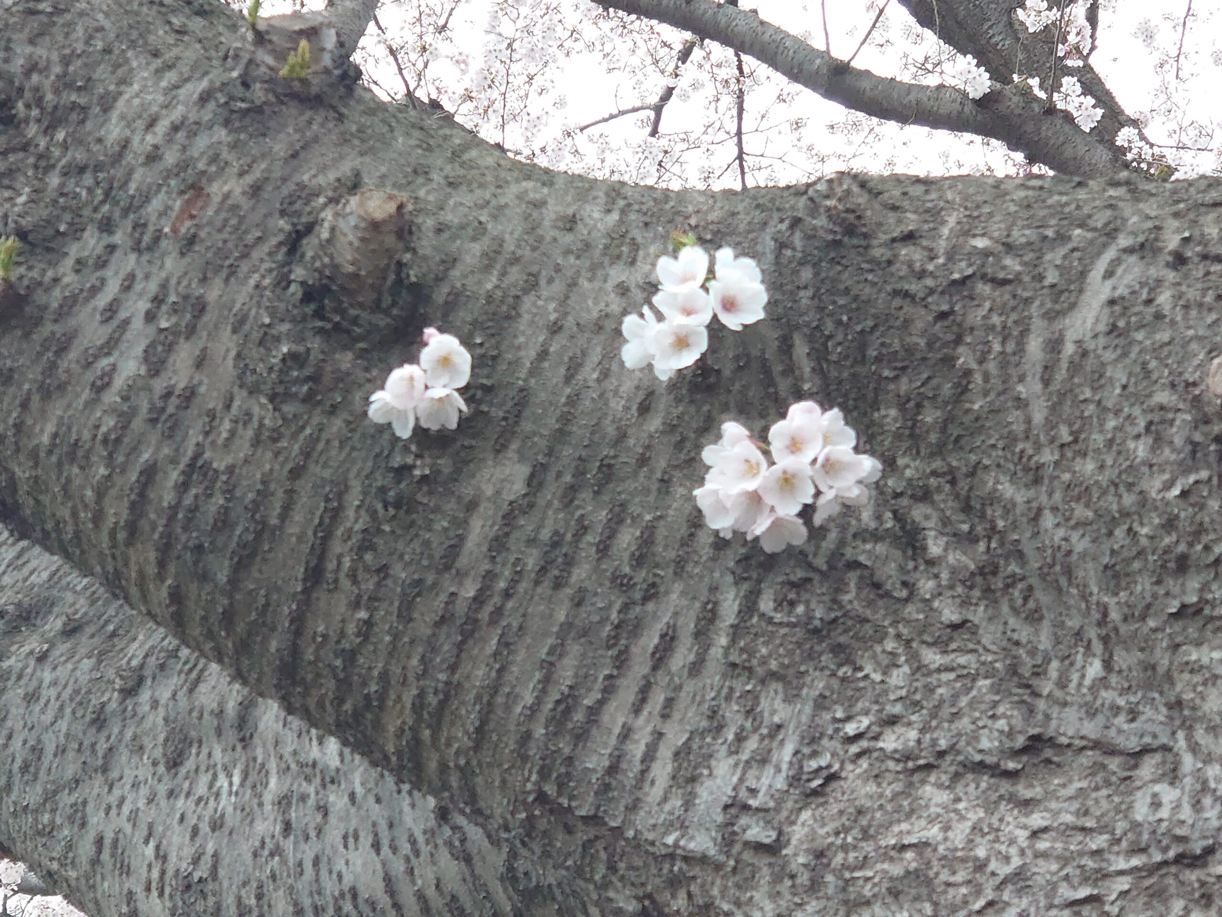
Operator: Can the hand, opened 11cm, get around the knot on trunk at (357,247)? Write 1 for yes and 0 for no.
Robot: 1
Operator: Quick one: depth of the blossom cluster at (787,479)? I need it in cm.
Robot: Roughly 63.0cm
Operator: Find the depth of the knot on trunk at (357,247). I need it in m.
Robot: Roughly 0.669m
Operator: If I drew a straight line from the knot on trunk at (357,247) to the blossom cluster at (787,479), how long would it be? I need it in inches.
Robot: Roughly 11.5in
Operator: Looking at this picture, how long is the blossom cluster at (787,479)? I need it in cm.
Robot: Roughly 10.2cm
